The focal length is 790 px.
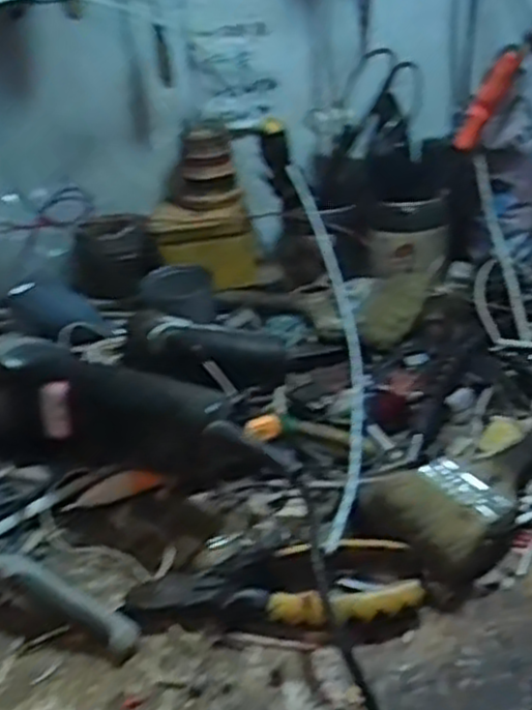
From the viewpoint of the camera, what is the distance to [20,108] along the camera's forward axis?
0.762 m

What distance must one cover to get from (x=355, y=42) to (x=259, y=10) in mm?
95

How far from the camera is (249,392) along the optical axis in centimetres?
61.6

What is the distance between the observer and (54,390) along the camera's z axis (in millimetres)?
526

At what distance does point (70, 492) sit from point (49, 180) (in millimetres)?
388

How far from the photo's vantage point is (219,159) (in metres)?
0.774

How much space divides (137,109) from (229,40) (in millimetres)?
109

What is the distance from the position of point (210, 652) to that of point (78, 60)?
1.809 feet

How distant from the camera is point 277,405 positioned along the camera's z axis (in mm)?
607

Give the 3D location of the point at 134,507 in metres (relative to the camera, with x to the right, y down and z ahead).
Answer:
(-0.084, 0.098, 0.515)

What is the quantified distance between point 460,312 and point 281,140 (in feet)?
0.720

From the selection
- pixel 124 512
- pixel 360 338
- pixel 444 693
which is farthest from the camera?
pixel 360 338

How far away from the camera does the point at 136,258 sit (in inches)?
30.76

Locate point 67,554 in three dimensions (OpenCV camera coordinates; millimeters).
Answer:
(-121, 122, 494)

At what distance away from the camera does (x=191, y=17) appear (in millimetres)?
734

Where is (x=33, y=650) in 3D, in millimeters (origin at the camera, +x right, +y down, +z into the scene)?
(-124, 158, 433)

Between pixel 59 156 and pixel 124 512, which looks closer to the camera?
pixel 124 512

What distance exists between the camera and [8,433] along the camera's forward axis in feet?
1.805

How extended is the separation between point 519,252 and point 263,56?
310 mm

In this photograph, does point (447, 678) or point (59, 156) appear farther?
point (59, 156)

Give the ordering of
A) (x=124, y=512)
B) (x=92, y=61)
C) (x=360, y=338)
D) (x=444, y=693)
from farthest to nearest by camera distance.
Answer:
1. (x=92, y=61)
2. (x=360, y=338)
3. (x=124, y=512)
4. (x=444, y=693)

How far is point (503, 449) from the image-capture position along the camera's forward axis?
20.40 inches
